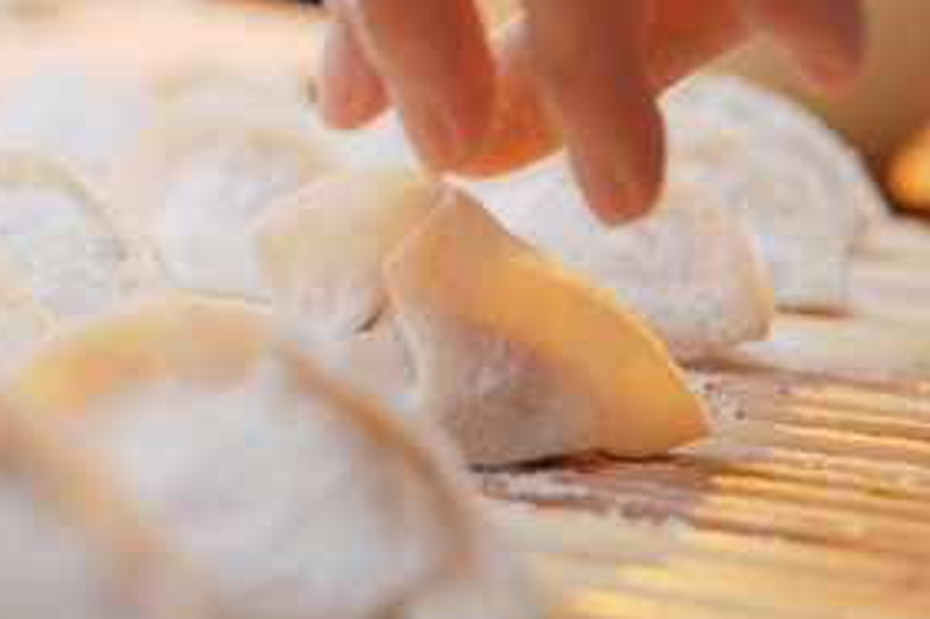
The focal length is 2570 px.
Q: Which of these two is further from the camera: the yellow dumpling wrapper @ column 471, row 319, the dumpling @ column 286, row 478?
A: The yellow dumpling wrapper.
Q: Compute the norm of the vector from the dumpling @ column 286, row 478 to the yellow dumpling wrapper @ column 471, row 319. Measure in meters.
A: 0.080 m.
